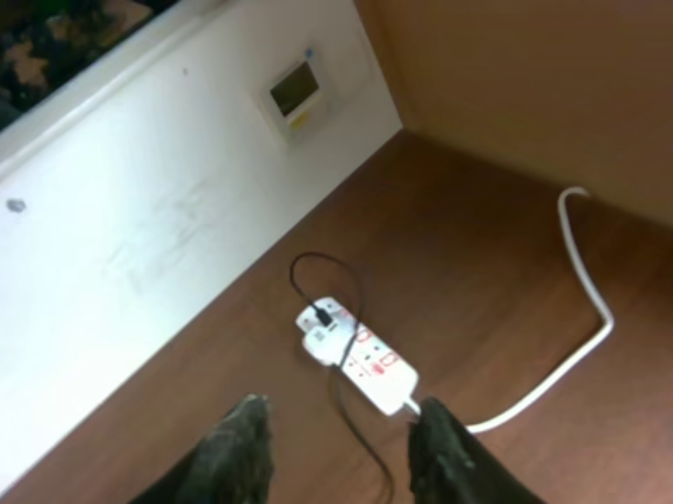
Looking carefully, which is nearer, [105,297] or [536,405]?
[536,405]

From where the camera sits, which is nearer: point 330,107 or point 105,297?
point 105,297

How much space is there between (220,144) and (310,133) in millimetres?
163

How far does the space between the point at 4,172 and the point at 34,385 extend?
33.2 cm

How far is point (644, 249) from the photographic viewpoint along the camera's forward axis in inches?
22.81

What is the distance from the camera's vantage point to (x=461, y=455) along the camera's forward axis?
0.217 feet

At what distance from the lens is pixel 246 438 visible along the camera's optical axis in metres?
0.074

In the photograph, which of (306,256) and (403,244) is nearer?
(403,244)

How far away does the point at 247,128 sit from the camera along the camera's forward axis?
71.6 centimetres

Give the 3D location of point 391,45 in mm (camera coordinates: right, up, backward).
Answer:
(94, 349, -763)

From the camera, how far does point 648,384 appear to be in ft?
1.595

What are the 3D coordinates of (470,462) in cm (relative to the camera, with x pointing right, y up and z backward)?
(1.9, -3.0, -6.4)

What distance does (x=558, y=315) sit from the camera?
1.870 ft

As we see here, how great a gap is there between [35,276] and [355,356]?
44.9 cm

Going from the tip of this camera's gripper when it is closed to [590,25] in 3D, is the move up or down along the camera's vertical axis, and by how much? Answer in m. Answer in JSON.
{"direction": "up", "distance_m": 0.270}

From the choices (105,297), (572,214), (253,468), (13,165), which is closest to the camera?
(253,468)

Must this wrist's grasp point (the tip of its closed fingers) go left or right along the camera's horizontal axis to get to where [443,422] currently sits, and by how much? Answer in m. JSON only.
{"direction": "right", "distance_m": 0.017}

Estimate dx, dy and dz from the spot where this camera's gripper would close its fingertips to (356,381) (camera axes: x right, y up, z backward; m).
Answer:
(0.025, -0.133, -0.495)

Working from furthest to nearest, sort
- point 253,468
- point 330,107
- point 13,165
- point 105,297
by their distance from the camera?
point 330,107, point 105,297, point 13,165, point 253,468

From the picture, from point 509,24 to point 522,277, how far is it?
0.325m

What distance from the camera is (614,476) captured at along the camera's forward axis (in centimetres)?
44.9

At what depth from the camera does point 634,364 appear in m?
0.504

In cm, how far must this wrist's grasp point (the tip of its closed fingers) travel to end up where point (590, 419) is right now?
50.2

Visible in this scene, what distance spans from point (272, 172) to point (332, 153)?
0.129 m

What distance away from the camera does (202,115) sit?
0.665m

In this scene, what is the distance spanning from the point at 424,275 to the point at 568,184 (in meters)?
0.255

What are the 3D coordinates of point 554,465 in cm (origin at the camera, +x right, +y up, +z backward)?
(23.1, -22.6, -47.4)
